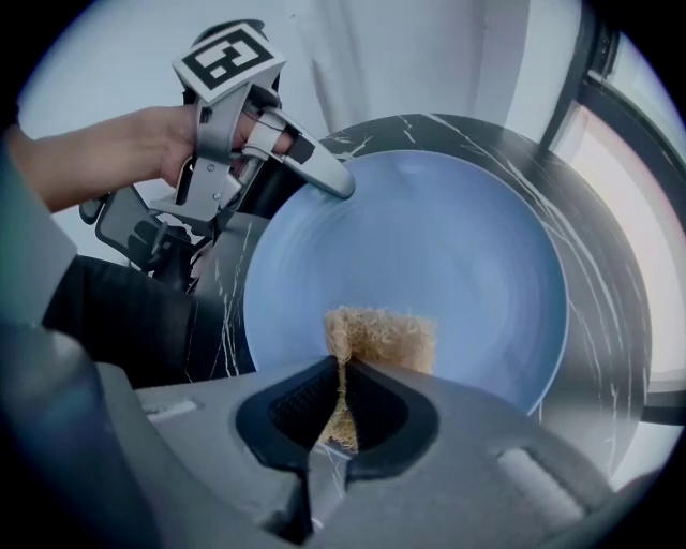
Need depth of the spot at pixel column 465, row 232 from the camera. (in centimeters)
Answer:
~12.4 centimeters
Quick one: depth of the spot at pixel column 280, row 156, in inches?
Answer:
~4.1 inches
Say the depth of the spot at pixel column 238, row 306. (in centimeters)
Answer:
~15.9 centimeters
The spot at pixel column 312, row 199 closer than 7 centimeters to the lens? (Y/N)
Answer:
N
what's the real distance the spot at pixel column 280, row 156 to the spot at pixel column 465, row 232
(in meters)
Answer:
~0.169 meters
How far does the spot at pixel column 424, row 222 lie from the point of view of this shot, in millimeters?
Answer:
~138 millimeters
